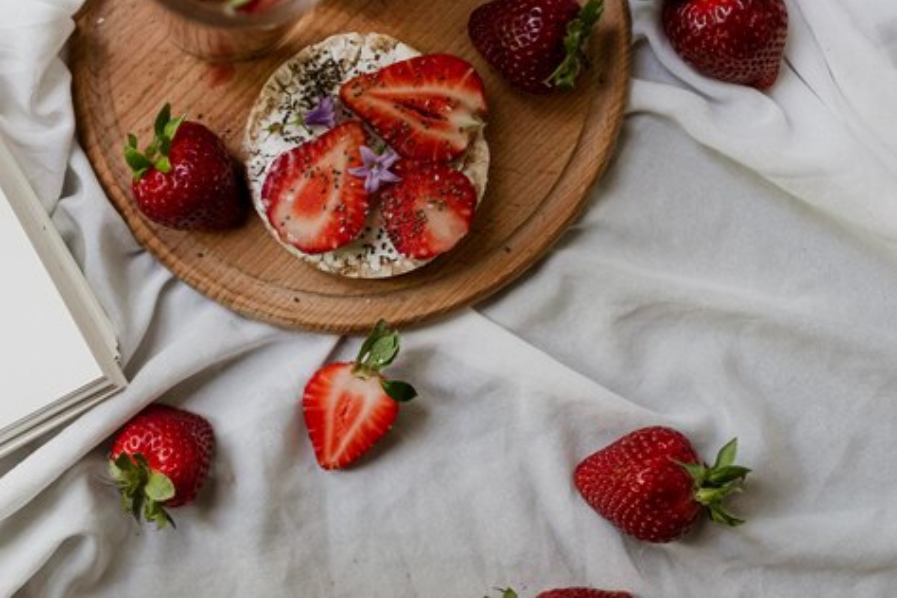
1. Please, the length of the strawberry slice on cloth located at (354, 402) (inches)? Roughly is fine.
I'd put the strawberry slice on cloth located at (354, 402) at 2 in.
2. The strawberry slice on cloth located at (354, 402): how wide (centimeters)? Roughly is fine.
Looks like 3 cm.
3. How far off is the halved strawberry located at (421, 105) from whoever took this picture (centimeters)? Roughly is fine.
61 cm or so.
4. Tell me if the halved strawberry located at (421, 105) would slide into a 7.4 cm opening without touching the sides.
Yes.
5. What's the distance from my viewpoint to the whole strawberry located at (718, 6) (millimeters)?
The camera is 605 mm from the whole strawberry located at (718, 6).
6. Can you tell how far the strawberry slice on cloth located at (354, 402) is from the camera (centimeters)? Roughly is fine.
It's 61 cm away.
